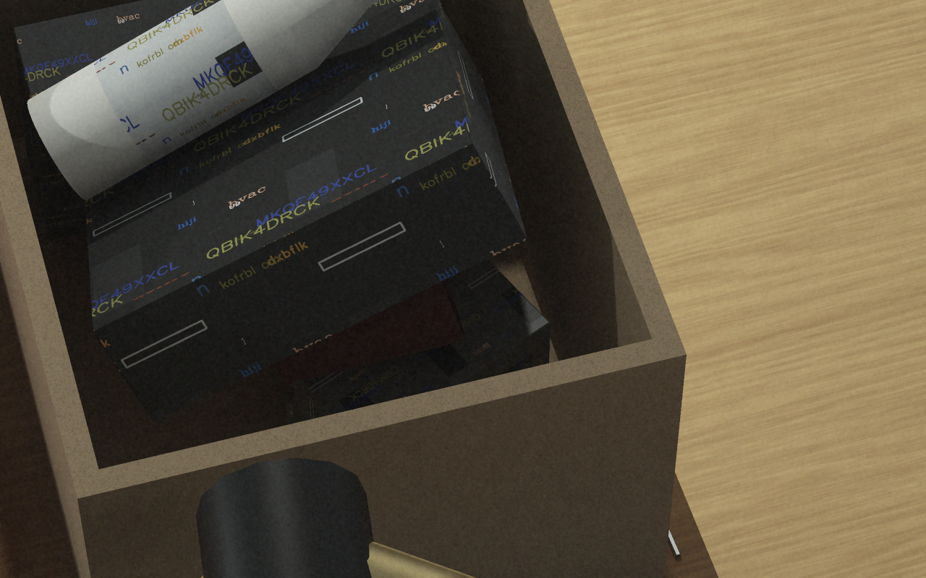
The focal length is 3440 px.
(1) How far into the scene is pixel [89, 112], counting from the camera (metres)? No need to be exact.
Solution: 1.8 metres
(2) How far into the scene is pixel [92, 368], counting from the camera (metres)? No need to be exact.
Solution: 1.9 metres
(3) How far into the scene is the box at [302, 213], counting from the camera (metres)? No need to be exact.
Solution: 1.7 metres
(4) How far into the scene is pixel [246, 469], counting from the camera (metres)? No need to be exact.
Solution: 1.5 metres
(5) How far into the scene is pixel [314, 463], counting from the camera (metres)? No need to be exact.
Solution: 1.5 metres
